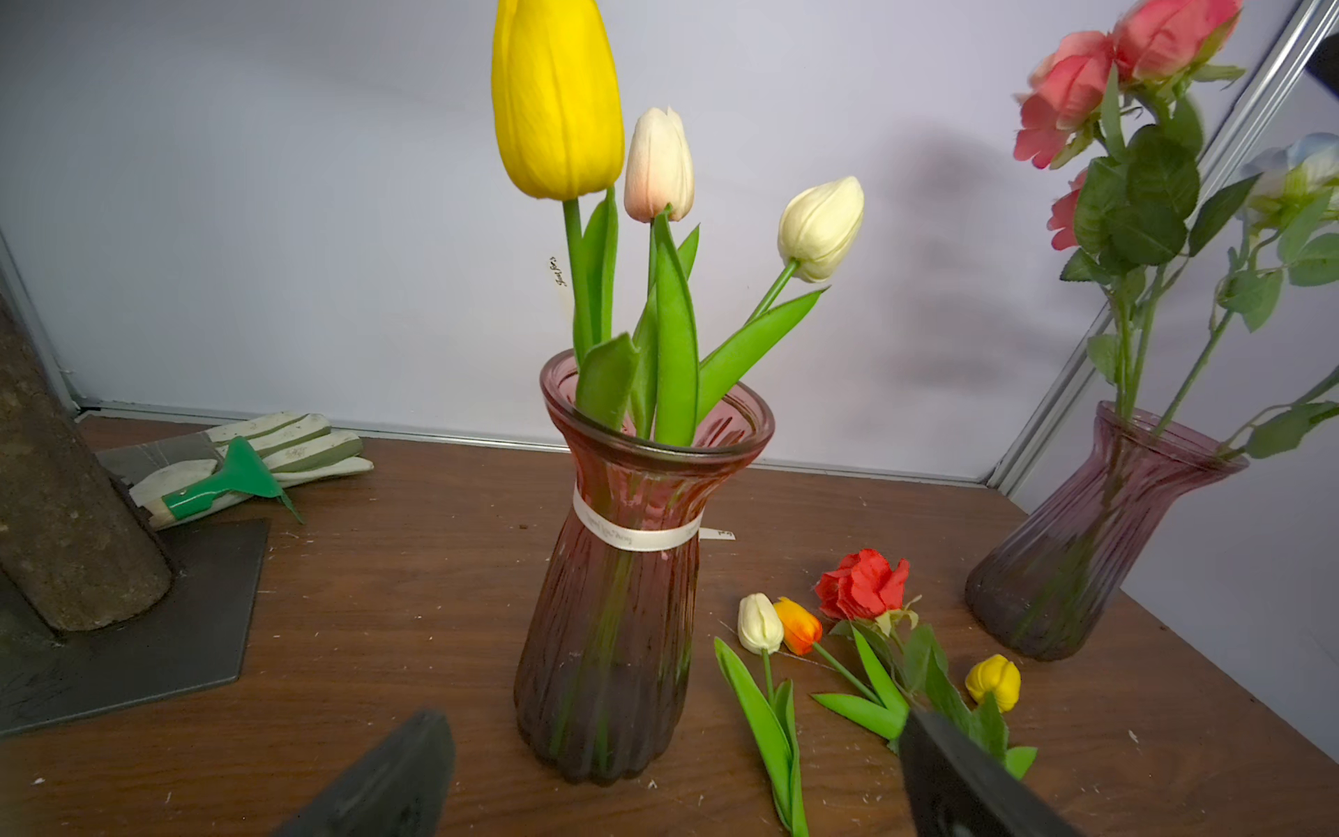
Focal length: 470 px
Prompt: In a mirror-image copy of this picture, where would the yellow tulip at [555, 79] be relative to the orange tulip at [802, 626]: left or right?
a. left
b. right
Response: b. right

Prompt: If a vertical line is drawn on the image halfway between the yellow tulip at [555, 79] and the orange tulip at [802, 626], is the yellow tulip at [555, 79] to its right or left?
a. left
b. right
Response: a. left

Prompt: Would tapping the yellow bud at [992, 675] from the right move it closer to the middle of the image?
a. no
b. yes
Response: b. yes

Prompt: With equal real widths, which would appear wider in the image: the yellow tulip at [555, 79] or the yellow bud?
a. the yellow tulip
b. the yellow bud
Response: a. the yellow tulip

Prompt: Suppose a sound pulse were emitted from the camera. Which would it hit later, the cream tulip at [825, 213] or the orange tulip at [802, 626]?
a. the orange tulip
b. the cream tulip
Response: a. the orange tulip

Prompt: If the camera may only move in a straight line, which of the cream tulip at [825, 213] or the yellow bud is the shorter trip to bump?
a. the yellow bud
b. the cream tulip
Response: b. the cream tulip

